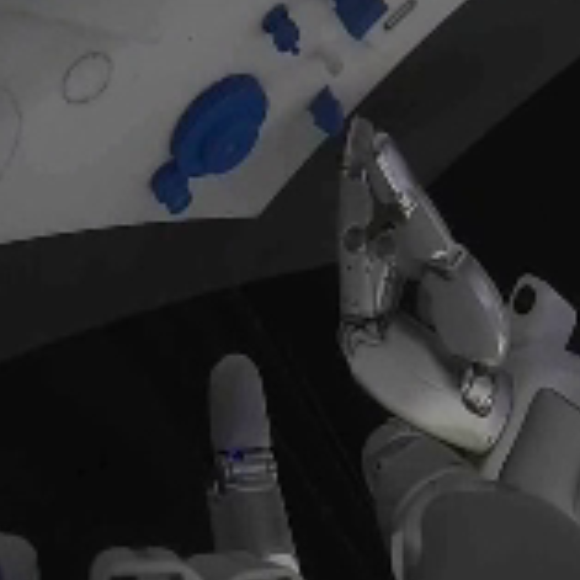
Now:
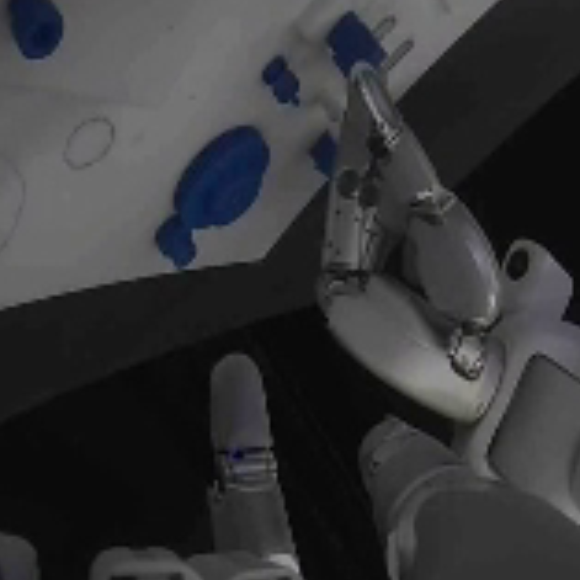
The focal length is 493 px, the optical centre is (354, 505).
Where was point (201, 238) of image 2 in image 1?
[196, 186]
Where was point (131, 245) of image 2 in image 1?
[126, 188]
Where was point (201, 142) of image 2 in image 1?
[199, 86]
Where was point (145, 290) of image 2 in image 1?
[139, 236]
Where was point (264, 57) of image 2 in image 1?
[265, 3]
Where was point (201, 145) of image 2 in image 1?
[199, 90]
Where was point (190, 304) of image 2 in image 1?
[183, 256]
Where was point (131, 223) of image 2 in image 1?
[126, 165]
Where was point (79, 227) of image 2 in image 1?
[74, 165]
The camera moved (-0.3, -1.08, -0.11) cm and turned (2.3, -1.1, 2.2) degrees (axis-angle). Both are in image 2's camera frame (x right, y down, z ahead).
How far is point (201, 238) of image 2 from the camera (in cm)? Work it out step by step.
In image 1: (196, 186)
Lens distortion: too large to triangulate
Depth ≈ 31.3 cm
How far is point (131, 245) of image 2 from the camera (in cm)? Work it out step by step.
In image 1: (126, 188)
Lens distortion: too large to triangulate
Depth ≈ 25.5 cm
